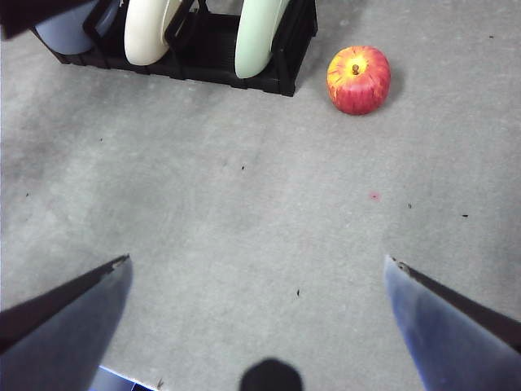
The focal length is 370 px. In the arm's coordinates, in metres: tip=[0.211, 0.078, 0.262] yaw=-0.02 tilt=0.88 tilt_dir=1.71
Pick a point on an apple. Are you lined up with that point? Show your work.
Apple: pixel (359, 72)
Spot straight below the gripper: (313, 344)
Gap right in the picture ≈ 0.069 m
Gap up in the picture ≈ 0.265 m
Picture right, in the arm's axes = (cos(yaw), sin(yaw)) = (cos(-0.02), sin(-0.02)) = (1.000, -0.020)
Picture up, in the arm's axes = (-sin(yaw), cos(yaw)) = (0.020, 1.000)
Move = gap right * picture right + gap up * picture up = 0.069 * (1.000, -0.020) + 0.265 * (0.020, 1.000) = (0.074, 0.264) m
Target = tip + move = (0.211, 0.078) + (0.074, 0.264) = (0.285, 0.342) m
Length of the move = sqrt(0.074^2 + 0.264^2) = 0.274 m
Lined up (within 0.02 m)? 0.274 >= 0.02, so no
